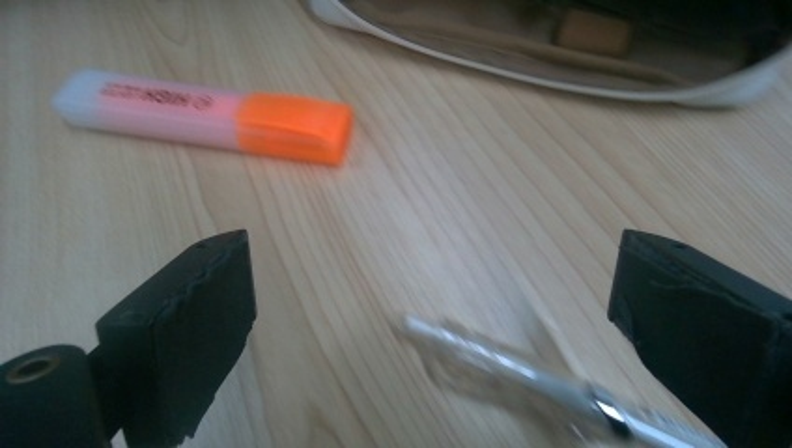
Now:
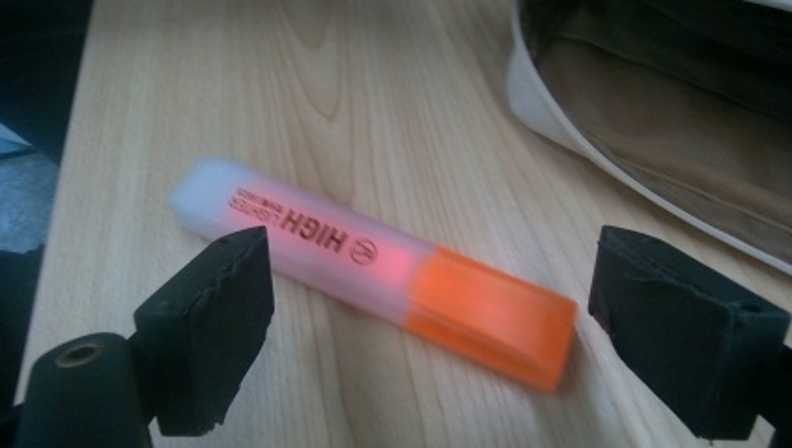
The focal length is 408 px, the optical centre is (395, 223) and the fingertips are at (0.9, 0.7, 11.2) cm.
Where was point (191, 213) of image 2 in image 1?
[71, 106]
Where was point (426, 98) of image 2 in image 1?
[253, 18]
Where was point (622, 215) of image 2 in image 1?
[395, 67]
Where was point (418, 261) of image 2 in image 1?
[242, 99]
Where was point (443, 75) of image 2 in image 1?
[265, 2]
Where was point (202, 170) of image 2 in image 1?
[76, 77]
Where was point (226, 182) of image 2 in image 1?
[96, 80]
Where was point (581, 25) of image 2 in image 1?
out of view
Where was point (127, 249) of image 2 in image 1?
[25, 150]
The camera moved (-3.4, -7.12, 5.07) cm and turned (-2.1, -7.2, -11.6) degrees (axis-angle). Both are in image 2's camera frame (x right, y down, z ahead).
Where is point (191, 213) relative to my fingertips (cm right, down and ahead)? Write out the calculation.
Match in image 1: (71, 106)
Lens distortion: small
Corrected for the turn = (71, 106) rotated by (2.1, 7.2, 11.6) degrees = (172, 46)
Parallax in y = 46 − 213 = -167 px
Pixels from centre = 46 − 223 = -177 px
Depth = (focal length × move down − pixels from centre × move ahead) / parallax = (408 × (-7.12) − (-177) × 5.07) / (-167) = (-2904.96 − (-897.39)) / (-167) = -2007.57 / (-167) = 12.0 cm
Right of the camera = (x − centre x) × depth / focal length = (191 − 395) × 12.0 / 408 = -6.0 cm
Down from the camera = (y − centre y) × depth / focal length = (213 − 223) × 12.0 / 408 = -0.3 cm
From the fingertips = (right, down, depth) − fingertips = (-6.0, -0.3, 12.0) − (0.9, 0.7, 11.2) = (-6.9, -1.0, 0.8) cm
Between the fingers? no
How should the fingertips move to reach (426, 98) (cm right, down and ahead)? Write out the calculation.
Match in image 1: (253, 18)
Lens distortion: small
Corrected for the turn = (253, 18) rotated by (2.1, 7.2, 11.6) degrees = (350, -14)
Parallax in y = -14 − 98 = -112 px
Pixels from centre = -14 − 223 = -237 px
Depth = (focal length × move down − pixels from centre × move ahead) / parallax = (408 × (-7.12) − (-237) × 5.07) / (-112) = (-2904.96 − (-1201.59)) / (-112) = -1703.37 / (-112) = 15.2 cm
Right of the camera = (x − centre x) × depth / focal length = (426 − 395) × 15.2 / 408 = 1.2 cm
Down from the camera = (y − centre y) × depth / focal length = (98 − 223) × 15.2 / 408 = -4.7 cm
From the fingertips = (right, down, depth) − fingertips = (1.2, -4.7, 15.2) − (0.9, 0.7, 11.2) = (0.3, -5.4, 4.0) cm
Between the fingers? no
